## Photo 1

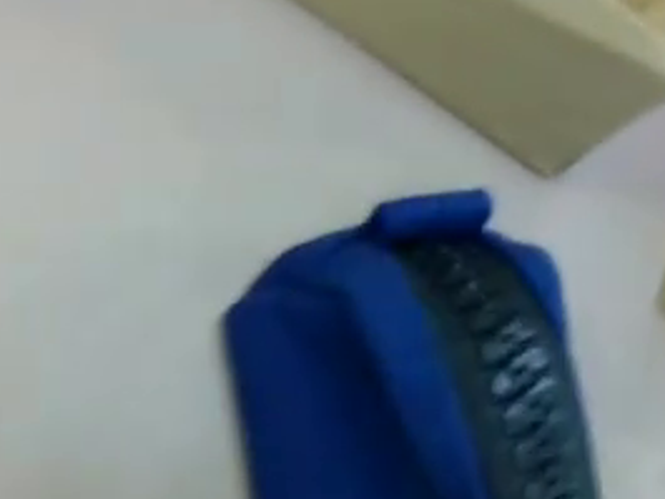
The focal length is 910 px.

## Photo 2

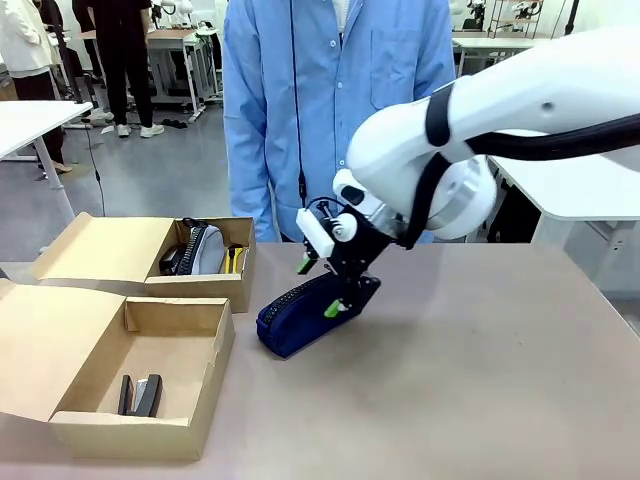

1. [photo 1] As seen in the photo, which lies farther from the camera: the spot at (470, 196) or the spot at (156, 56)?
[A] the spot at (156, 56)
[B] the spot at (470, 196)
[A] the spot at (156, 56)
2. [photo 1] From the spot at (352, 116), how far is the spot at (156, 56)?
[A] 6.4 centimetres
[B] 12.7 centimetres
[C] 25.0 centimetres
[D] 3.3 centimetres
[A] 6.4 centimetres
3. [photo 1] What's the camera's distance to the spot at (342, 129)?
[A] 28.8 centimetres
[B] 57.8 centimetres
[A] 28.8 centimetres
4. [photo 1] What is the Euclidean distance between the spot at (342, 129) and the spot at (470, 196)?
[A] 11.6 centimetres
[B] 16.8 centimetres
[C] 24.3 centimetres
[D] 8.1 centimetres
[D] 8.1 centimetres
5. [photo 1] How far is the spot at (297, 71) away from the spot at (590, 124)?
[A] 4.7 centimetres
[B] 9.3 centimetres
[B] 9.3 centimetres
